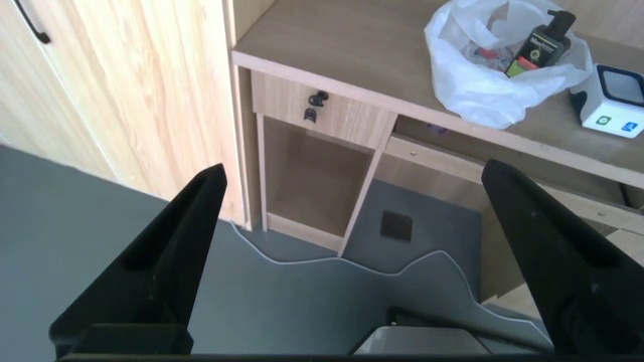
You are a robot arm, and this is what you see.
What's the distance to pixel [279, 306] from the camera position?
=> 40.4 inches.
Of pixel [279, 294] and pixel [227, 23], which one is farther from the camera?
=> Pixel [279, 294].
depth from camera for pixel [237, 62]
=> 24.6 inches.
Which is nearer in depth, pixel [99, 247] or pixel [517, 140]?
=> Pixel [517, 140].
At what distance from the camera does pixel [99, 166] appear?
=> 41.4 inches.
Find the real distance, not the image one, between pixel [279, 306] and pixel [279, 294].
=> 1.4 inches.
